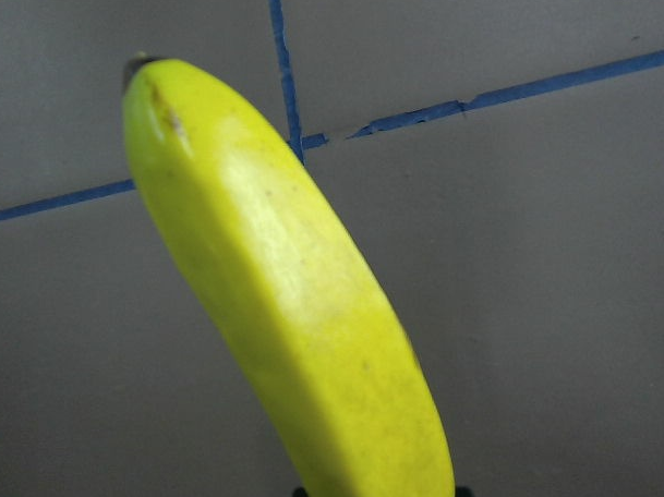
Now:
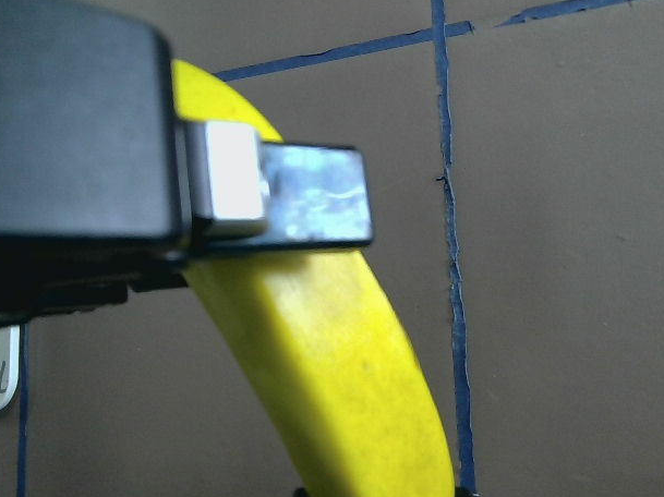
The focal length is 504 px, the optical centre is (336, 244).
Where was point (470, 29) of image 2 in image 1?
[324, 142]
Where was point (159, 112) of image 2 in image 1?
moved
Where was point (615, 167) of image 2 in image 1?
[462, 271]
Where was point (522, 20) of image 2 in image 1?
[370, 131]
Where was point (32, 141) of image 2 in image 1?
out of view
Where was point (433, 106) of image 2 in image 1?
hidden
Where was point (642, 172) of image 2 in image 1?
[486, 276]
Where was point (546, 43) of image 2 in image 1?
[393, 153]
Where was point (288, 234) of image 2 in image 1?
out of view
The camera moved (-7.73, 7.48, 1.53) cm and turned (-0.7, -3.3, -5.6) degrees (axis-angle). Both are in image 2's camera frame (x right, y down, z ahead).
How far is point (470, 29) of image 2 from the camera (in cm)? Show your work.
Match in image 1: (324, 142)
Lens distortion: small
Without the rotation = (324, 142) rotated by (0.7, 3.3, 5.6) degrees = (363, 136)
Parallax in x = 363 - 470 = -107 px
Pixels from centre = 363 - 336 = 27 px
Depth = (focal length * move right - pixels from centre * move ahead) / parallax = (504 * (-7.73) - 27 * 1.53) / (-107) = (-3895.92 - 41.31) / (-107) = -3937.23 / (-107) = 36.8 cm
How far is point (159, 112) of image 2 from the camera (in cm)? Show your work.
Match in image 1: it moved, so can't triangulate
Estimated depth ~ 8.1 cm
